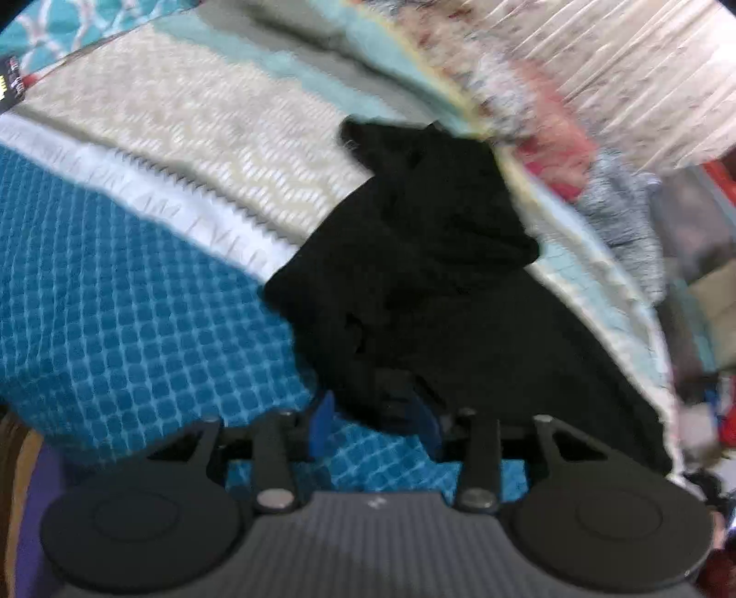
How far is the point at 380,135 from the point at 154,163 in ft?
0.841

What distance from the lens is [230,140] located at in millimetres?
299

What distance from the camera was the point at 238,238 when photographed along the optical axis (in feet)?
0.889

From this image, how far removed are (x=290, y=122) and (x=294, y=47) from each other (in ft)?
0.711

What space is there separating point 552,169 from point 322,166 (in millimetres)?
592

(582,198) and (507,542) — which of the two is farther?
(582,198)

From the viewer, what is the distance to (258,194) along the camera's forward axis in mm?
299

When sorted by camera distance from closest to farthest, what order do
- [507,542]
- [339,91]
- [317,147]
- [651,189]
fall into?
[507,542] → [317,147] → [339,91] → [651,189]

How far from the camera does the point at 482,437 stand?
0.083m

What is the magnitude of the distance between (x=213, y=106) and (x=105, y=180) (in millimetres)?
158

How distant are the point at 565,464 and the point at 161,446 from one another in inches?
3.98

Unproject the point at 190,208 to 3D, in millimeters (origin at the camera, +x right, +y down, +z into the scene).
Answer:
(-159, -93, 251)

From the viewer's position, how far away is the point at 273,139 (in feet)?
1.090

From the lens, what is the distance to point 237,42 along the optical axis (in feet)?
1.156

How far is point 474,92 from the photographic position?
56.1cm

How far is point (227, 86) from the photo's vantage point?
320 mm

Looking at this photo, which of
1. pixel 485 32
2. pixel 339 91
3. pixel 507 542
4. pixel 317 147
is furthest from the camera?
pixel 485 32

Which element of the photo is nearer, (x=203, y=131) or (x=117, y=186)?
(x=117, y=186)

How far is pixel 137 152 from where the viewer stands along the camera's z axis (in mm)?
236

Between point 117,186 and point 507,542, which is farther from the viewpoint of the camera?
point 117,186

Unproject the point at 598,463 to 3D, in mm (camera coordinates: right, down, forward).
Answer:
(51, 34, 63)

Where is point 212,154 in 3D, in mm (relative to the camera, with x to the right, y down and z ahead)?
(-162, -159, 282)
